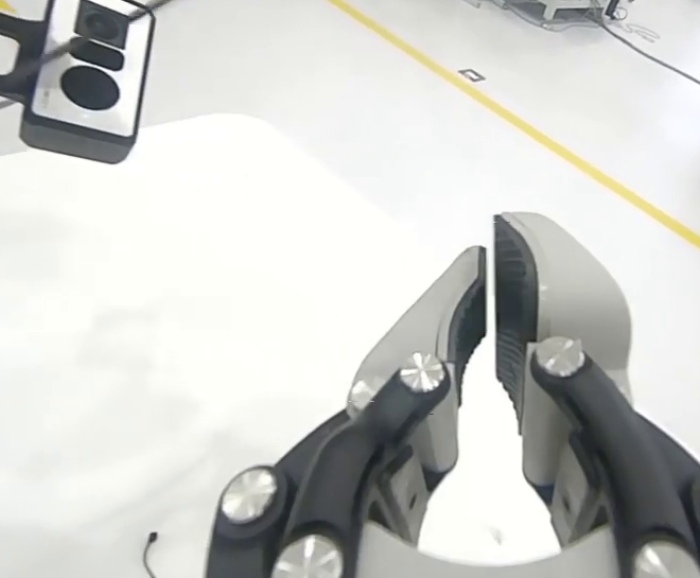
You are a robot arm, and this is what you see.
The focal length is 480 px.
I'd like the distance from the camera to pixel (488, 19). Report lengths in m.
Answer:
Pixel (488, 19) sits about 3.02 m away.
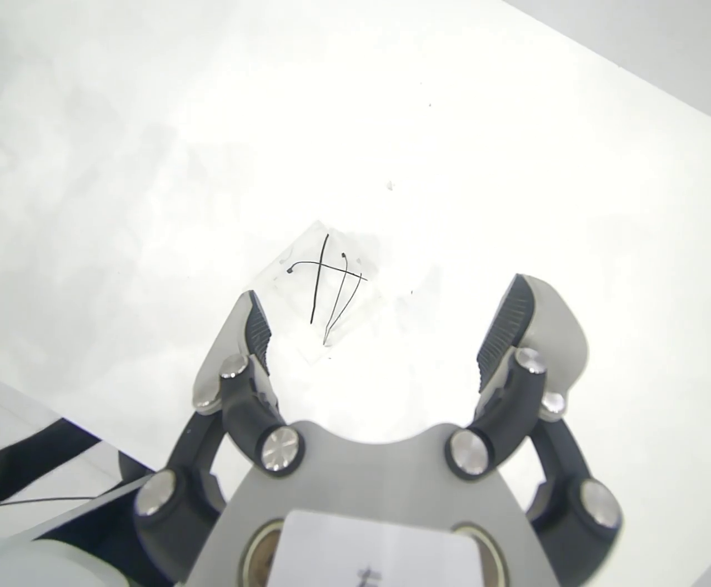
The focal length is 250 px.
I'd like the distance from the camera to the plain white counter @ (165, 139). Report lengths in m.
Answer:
The plain white counter @ (165, 139) sits about 0.25 m away.
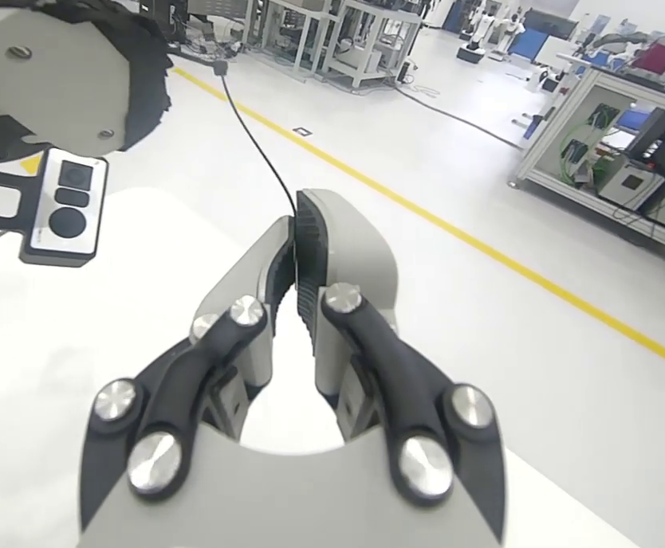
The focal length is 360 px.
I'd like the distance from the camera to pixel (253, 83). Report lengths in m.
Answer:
Pixel (253, 83) sits about 2.88 m away.
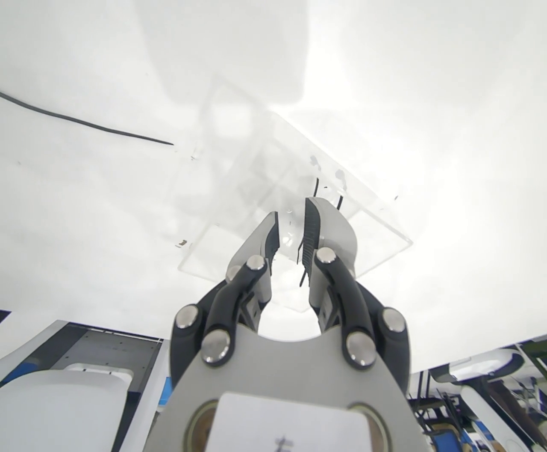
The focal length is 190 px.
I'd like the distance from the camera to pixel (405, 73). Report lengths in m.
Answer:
Pixel (405, 73) sits about 0.09 m away.
